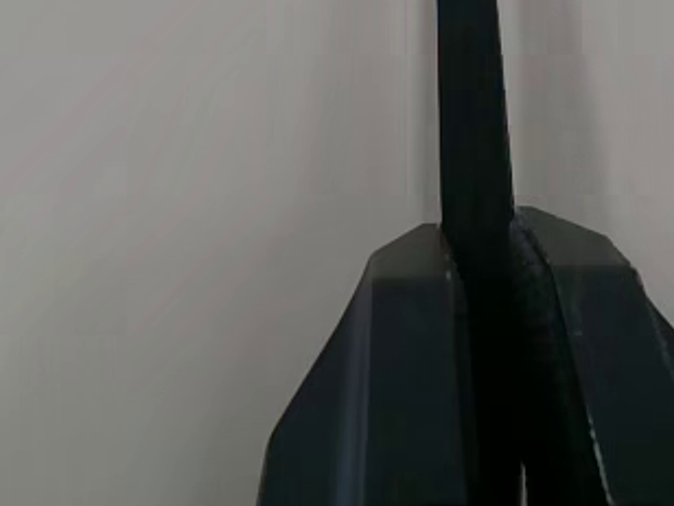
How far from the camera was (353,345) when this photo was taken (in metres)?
0.070

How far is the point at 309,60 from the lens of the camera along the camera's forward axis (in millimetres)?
134

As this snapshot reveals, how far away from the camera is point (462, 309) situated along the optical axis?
71 millimetres

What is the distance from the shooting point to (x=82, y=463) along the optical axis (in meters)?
0.108

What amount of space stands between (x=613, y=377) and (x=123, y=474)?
65mm

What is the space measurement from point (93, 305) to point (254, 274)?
2.1 centimetres

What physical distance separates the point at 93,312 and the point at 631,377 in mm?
75

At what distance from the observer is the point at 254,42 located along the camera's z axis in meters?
0.137

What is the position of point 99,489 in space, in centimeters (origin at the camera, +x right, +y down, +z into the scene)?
(-2.7, 2.7, 10.6)

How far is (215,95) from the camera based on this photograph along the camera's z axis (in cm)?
13.3

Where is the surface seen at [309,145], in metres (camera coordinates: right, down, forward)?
(-0.004, -0.016, 0.126)

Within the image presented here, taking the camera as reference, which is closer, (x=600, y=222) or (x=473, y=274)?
(x=473, y=274)

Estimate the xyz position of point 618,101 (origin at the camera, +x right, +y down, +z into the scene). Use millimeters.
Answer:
(42, -22, 124)

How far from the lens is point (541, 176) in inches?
4.68

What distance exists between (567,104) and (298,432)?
0.078 metres

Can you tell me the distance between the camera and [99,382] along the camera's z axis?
0.368ft

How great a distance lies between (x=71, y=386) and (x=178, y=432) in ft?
0.052

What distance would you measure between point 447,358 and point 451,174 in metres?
0.030

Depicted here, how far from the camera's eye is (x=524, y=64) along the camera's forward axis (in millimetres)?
129

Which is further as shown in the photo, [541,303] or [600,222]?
[600,222]
